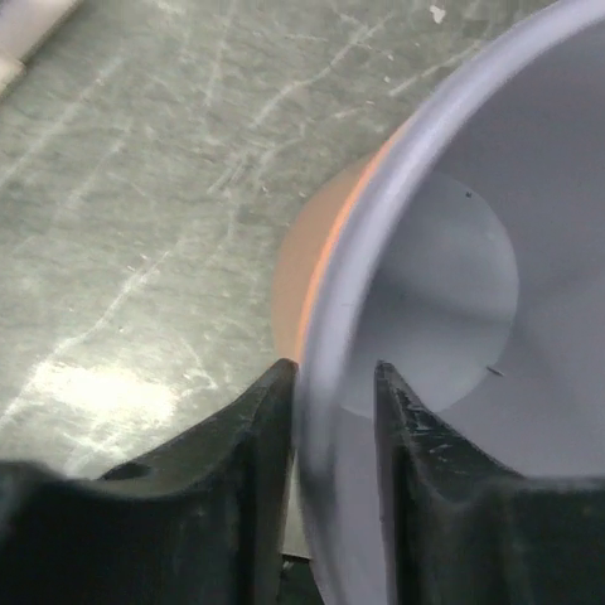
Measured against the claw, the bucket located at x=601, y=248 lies right.
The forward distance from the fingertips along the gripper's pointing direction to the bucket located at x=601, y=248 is 13.3cm.
